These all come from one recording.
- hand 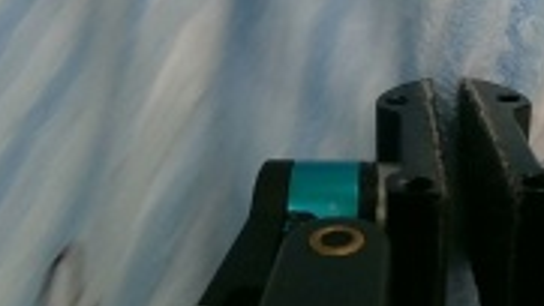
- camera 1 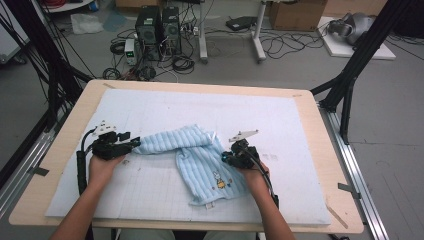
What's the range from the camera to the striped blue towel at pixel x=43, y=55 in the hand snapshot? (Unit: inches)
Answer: approximately 5.3 inches
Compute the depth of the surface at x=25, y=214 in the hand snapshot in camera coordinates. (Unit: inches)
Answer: approximately 4.6 inches
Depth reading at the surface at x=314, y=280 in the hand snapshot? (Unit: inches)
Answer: approximately 2.6 inches
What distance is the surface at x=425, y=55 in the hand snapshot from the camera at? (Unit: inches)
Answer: approximately 4.2 inches
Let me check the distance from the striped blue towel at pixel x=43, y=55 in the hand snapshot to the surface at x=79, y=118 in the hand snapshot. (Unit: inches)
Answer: approximately 0.7 inches
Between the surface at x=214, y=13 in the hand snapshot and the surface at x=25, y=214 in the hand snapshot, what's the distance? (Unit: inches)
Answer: approximately 1.9 inches
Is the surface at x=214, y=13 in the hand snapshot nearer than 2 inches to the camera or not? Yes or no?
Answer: no
